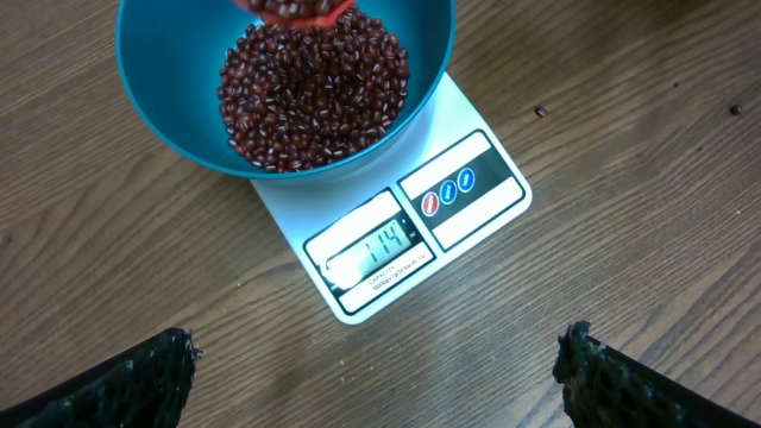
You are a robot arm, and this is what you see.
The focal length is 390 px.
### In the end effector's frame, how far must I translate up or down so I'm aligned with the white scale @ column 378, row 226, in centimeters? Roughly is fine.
Move the gripper 4 cm down.

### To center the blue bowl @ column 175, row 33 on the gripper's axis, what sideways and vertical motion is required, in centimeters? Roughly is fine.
Move 12 cm left and 7 cm up.

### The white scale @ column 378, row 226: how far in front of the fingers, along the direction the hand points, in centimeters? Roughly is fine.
15 cm ahead.

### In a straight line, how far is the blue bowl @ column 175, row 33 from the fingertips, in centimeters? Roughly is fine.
22 cm from the fingertips.

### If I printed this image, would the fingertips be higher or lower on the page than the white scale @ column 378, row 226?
In the image, the fingertips appear lower than the white scale @ column 378, row 226.

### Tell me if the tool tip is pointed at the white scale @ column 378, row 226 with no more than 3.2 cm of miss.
no

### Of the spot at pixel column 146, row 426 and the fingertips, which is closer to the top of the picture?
The fingertips are closer to the top edge than the spot at pixel column 146, row 426.

